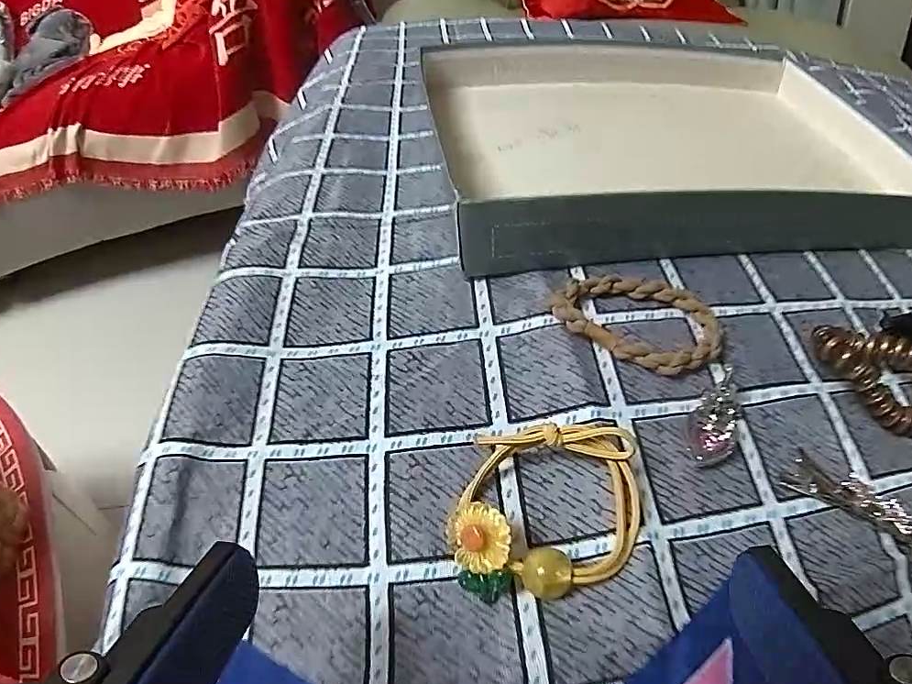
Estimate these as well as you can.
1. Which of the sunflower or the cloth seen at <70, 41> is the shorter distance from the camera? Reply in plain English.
The sunflower is the nearer one.
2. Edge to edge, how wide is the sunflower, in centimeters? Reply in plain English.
It's about 1.6 centimeters across.
